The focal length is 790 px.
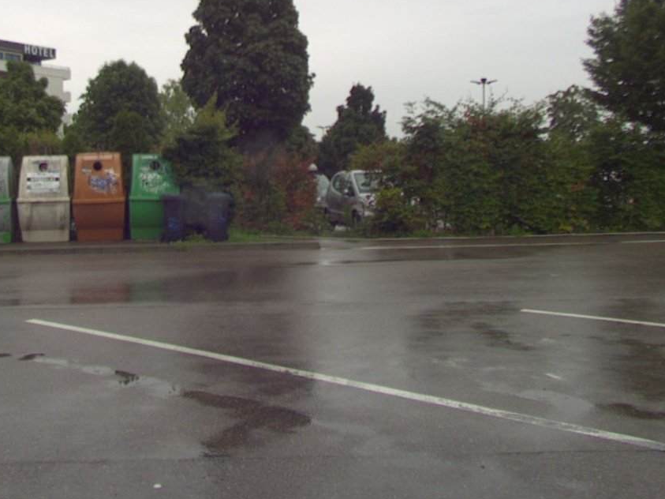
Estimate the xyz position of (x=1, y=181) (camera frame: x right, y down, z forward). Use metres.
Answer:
(-6.32, -1.20, 14.24)

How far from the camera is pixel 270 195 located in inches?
876

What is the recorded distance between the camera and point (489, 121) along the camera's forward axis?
59.6 ft

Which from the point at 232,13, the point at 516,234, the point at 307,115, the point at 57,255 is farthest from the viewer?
the point at 307,115

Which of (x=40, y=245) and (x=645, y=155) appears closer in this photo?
(x=40, y=245)

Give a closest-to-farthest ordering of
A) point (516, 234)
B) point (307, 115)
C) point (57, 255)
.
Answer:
1. point (57, 255)
2. point (516, 234)
3. point (307, 115)

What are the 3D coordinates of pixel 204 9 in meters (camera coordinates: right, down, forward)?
(-3.15, -5.79, 18.94)

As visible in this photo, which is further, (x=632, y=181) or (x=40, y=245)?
(x=632, y=181)

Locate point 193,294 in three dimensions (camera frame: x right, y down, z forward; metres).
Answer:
(-2.74, 0.87, 15.41)

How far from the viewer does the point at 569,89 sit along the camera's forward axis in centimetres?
7822

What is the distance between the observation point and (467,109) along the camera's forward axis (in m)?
18.1

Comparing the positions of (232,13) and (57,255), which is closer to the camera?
(57,255)

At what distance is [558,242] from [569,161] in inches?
71.9

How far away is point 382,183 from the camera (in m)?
17.9

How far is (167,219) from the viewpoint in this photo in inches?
574

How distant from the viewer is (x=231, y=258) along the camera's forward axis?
44.5ft

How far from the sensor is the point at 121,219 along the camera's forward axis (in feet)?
49.0

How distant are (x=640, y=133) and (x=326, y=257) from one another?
889cm

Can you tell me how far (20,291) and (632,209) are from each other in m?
12.9

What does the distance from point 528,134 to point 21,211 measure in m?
11.5

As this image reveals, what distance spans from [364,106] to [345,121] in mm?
1895

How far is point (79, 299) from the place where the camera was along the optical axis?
14.7 meters

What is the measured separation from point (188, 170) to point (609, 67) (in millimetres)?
10129
